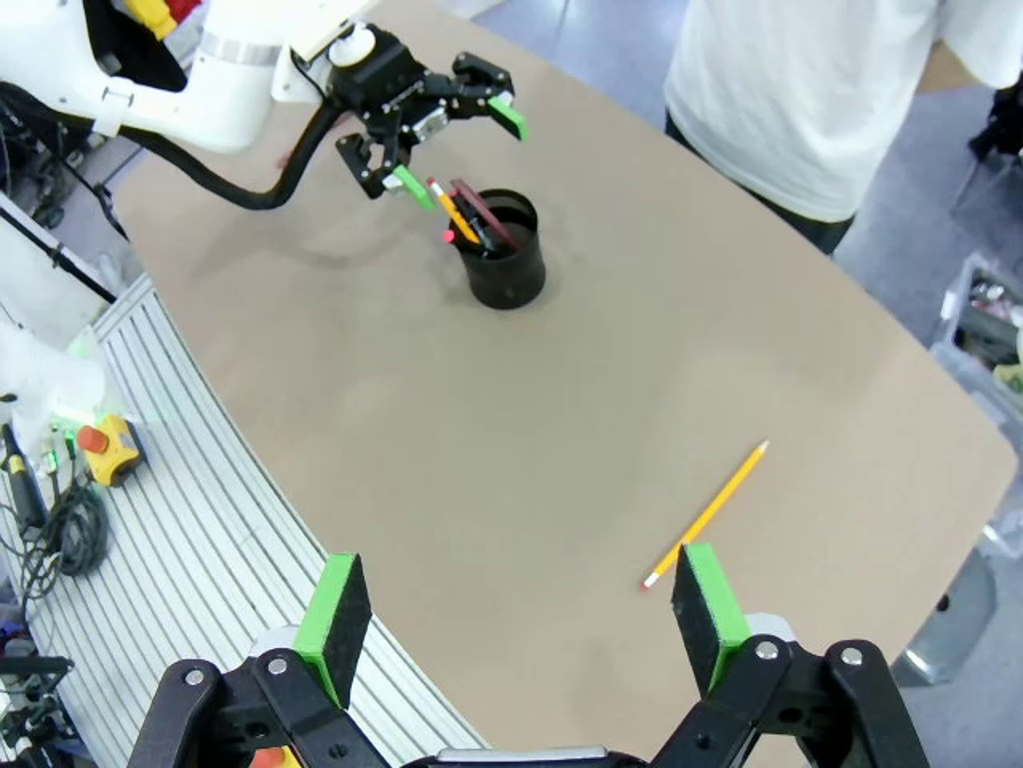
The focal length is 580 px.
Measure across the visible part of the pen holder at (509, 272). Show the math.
True size ≈ 11.9 cm
Edges: (488, 191), (509, 307)
Size in pixels = √((509 - 488)² + (307 - 191)²) = 118 px
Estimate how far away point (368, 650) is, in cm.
63.5
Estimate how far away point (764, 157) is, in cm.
68.2
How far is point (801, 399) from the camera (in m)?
0.529
